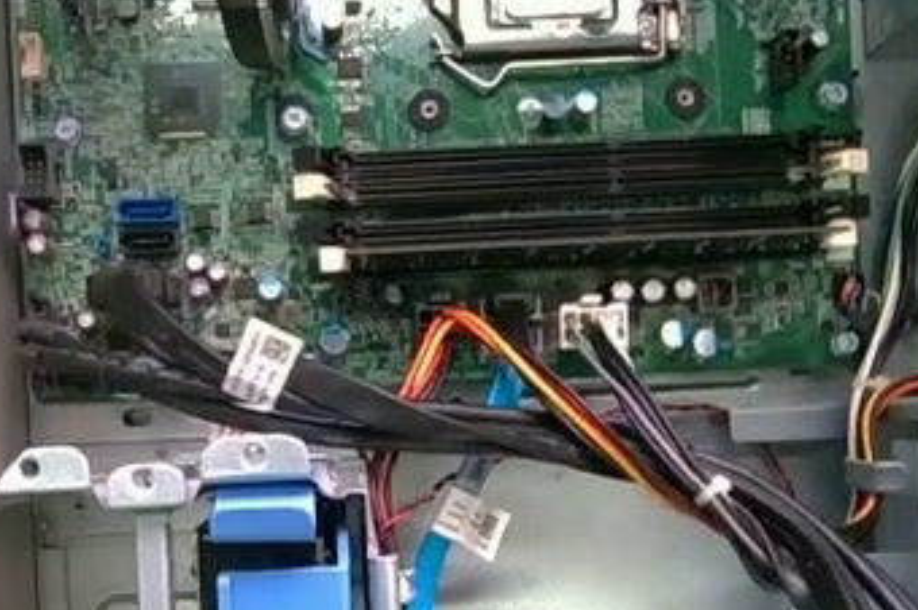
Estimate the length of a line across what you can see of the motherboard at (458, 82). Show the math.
Real size ≈ 24.4 cm
Endpoints: (17, 82), (854, 82)
Size in the image = 854 - 17 = 837 px
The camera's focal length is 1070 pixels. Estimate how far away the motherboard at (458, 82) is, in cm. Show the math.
Depth = focal length · real size / size in the image = 1070 · 24.4 / 837 = 31.2 cm
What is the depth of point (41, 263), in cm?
30.8
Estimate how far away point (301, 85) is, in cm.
30.9
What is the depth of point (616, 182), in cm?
30.3
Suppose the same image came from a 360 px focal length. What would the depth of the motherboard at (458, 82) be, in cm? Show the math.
Depth = focal length · real size / size in the image = 360 · 24.4 / 837 = 10.5 cm
